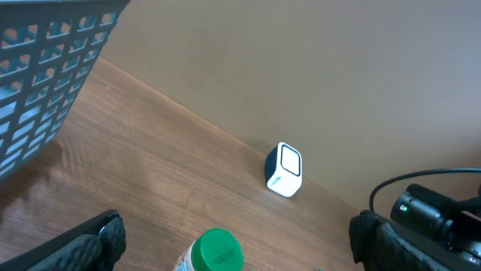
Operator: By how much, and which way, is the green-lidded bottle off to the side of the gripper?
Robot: left by 0.023 m
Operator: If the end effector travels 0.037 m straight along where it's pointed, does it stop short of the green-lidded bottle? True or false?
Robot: true
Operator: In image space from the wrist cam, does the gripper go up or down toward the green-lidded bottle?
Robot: down
